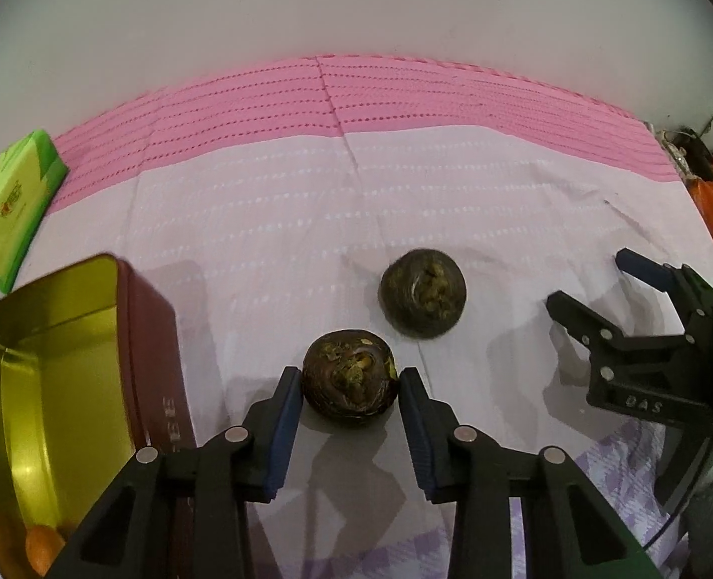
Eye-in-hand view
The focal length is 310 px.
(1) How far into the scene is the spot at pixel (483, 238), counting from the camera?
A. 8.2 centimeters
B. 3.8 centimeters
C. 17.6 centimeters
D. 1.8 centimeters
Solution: C. 17.6 centimeters
